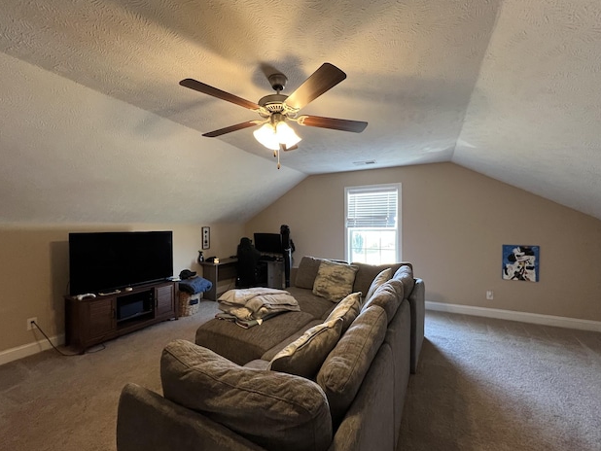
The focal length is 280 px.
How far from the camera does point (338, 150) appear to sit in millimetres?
3640

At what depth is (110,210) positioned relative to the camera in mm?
3493

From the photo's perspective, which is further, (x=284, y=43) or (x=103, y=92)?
(x=103, y=92)

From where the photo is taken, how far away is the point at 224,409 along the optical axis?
3.13ft

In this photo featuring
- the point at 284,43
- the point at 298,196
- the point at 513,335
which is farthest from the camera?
the point at 298,196

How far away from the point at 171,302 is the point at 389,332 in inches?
133

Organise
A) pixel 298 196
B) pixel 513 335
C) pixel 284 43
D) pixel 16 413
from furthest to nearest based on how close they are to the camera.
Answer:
pixel 298 196 → pixel 513 335 → pixel 16 413 → pixel 284 43

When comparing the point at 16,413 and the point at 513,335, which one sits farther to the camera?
the point at 513,335

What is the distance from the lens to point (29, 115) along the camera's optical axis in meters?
2.03

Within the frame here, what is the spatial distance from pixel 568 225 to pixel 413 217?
1893 millimetres

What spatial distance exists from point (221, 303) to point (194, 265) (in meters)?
2.68

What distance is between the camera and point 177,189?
378cm

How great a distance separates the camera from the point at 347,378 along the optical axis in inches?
42.3

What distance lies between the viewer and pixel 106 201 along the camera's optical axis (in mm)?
3308

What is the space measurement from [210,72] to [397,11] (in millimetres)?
1193

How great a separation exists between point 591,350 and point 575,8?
3558mm

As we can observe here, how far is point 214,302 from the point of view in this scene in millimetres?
4973

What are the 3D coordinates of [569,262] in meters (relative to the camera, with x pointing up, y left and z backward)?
(-0.49, -3.53, -3.65)

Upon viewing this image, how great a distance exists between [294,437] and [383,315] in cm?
97

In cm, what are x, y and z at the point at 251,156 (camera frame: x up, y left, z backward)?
(97, 69, -392)

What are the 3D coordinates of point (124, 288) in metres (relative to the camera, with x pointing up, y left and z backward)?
(-0.81, 2.25, -3.55)

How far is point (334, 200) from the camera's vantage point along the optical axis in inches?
205

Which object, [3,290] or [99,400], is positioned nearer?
[99,400]
